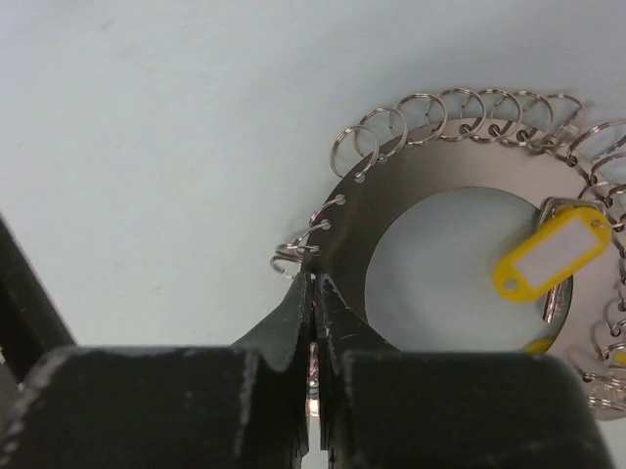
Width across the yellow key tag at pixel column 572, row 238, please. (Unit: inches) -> 0.9
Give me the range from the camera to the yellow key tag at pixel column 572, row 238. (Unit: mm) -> 152
